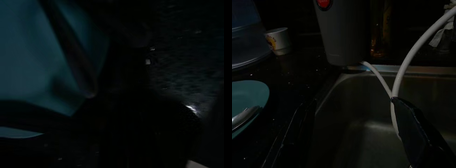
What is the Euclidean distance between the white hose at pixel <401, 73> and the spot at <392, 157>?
255 millimetres
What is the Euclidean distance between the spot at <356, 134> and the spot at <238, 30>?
468 millimetres
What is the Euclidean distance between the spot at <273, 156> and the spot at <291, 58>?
454 millimetres
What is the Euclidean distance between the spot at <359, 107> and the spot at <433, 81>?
203 millimetres
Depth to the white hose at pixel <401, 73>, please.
236 millimetres
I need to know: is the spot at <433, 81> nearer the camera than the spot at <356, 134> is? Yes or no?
yes
